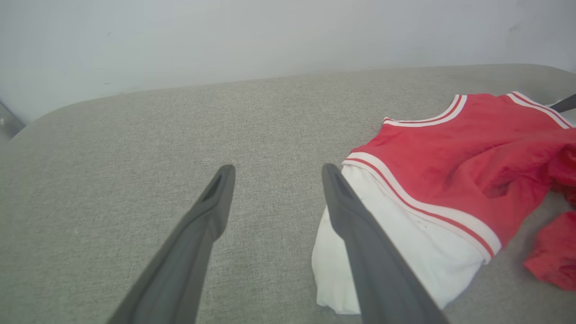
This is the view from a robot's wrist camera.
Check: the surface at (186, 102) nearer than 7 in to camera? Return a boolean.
false
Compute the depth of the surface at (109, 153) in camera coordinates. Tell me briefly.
It's 9.6 in away.
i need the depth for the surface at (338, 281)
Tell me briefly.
About 5.6 in from the camera.
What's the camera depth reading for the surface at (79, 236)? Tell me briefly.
Estimated at 6.9 in.
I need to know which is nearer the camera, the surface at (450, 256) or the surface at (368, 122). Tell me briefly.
The surface at (450, 256), it seems.
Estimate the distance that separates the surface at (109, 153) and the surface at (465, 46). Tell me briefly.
The distance is about 33.7 in.
